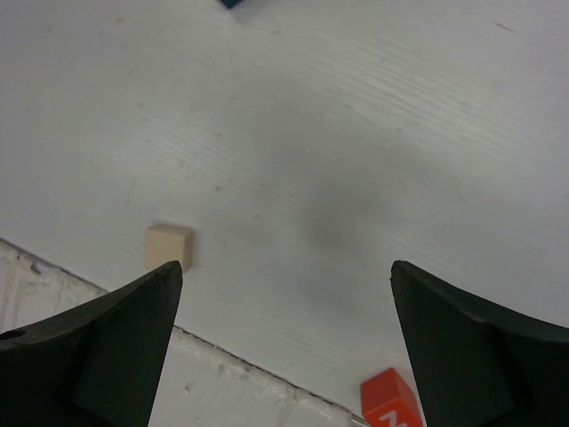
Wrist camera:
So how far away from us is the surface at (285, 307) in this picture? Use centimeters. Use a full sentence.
The depth at the surface at (285, 307) is 24.6cm.
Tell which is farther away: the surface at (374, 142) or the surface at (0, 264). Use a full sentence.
Checking the surface at (374, 142) against the surface at (0, 264), the farther from the camera turns out to be the surface at (0, 264).
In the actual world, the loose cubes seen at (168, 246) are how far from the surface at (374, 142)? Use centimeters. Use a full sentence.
The loose cubes seen at (168, 246) and the surface at (374, 142) are 14.8cm apart.
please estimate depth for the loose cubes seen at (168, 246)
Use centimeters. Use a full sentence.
The depth at the loose cubes seen at (168, 246) is 23.1cm.
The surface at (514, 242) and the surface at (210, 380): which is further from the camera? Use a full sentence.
In this photo, of the surface at (514, 242) and the surface at (210, 380), the more distant one is the surface at (210, 380).
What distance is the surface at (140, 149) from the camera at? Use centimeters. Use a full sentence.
The camera sees the surface at (140, 149) at a depth of 23.2cm.
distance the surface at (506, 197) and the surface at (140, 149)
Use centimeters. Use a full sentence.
From the surface at (506, 197) to the surface at (140, 149) it is 23.3cm.
